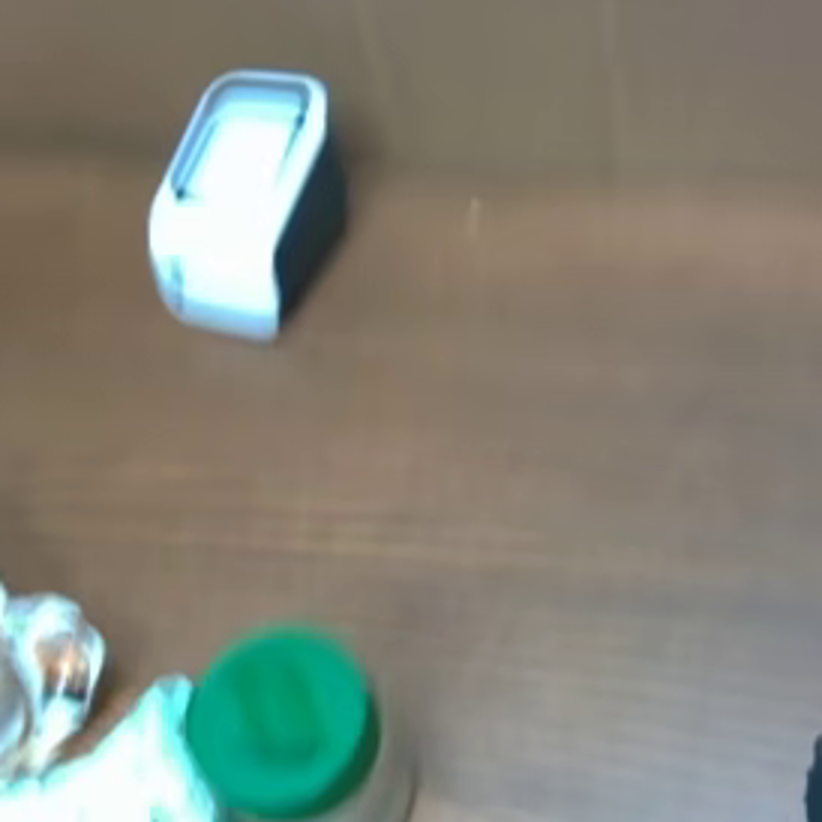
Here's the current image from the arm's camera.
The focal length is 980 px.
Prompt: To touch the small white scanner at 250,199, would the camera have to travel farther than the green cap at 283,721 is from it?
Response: yes

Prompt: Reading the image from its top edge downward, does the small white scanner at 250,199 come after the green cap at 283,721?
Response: no

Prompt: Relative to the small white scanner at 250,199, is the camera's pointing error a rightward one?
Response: yes

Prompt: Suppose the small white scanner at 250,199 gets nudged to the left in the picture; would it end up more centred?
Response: no

